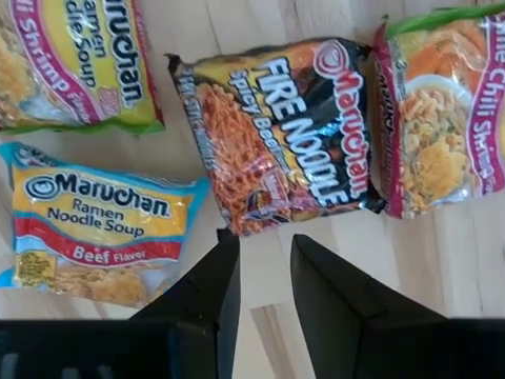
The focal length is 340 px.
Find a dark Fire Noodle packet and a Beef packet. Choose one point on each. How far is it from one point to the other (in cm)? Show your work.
Dark Fire Noodle packet: pixel (288, 133), depth ~ 19.6 cm
Beef packet: pixel (94, 227), depth ~ 24.0 cm
Difference in the image plane ~ 14.3 cm
Depth difference = 24.0 - 19.6 = 4.4 cm
Straight-line distance = sqrt(difference in the image plane**2 + depth difference**2) = sqrt(14.3**2 + 4.4**2) = 15.0 cm
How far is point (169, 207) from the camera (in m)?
0.240
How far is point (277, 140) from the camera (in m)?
0.199
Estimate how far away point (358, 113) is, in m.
0.195
